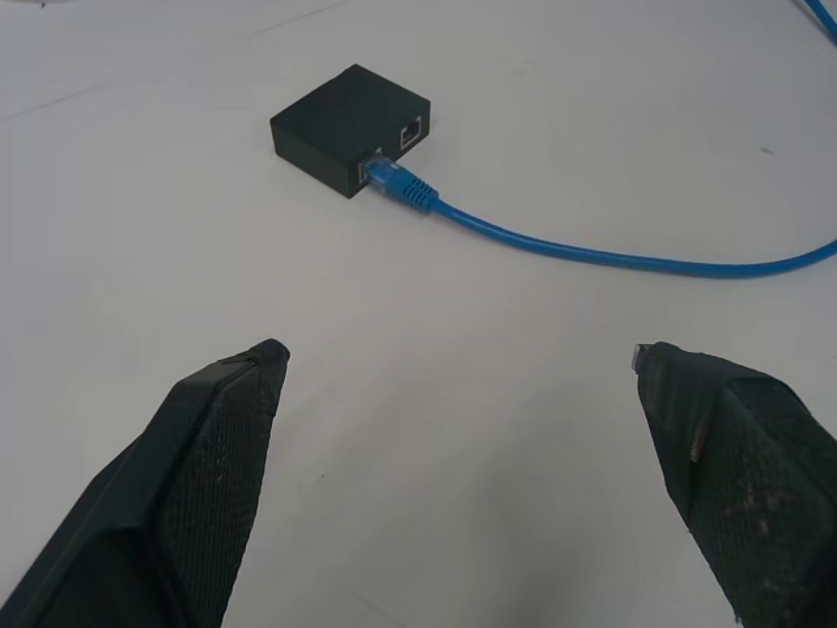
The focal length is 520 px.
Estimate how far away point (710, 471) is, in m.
0.074
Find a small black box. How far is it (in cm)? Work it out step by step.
Pixel: (356, 117)
Edges: (299, 167), (398, 86)
Size in the image = √((398 - 299)² + (167 - 86)²) = 128 px
True size ≈ 5.6 cm
Depth = focal length · true size / size in the image = 520 · 5.6 / 128 = 22.8 cm
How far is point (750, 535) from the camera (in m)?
0.066
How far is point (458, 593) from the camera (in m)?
0.122
